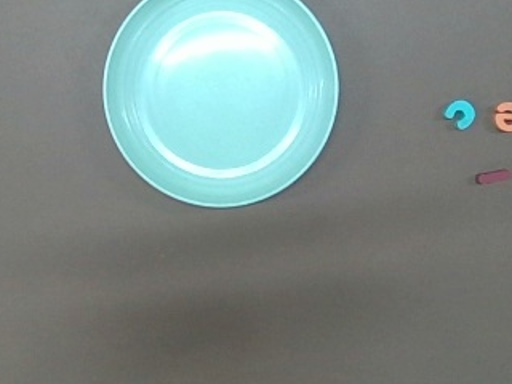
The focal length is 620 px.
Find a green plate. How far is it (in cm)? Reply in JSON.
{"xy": [220, 68], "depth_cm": 53.5}
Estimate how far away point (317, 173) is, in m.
0.55
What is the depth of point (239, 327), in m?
0.57
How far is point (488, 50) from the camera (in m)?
0.53
